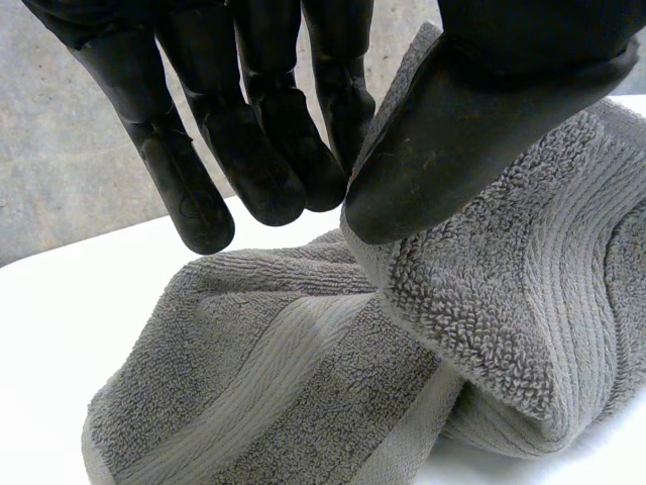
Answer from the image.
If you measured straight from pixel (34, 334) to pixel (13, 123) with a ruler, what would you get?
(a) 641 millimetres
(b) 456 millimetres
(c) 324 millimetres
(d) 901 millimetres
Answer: c
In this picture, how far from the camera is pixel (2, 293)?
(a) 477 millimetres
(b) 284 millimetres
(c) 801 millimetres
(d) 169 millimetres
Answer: a
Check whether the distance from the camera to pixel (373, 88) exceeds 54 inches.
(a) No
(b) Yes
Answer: a
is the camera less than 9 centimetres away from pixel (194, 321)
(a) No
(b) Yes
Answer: a
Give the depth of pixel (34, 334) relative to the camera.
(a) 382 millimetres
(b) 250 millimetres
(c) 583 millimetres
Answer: a
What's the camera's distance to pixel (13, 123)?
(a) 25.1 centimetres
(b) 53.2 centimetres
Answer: b
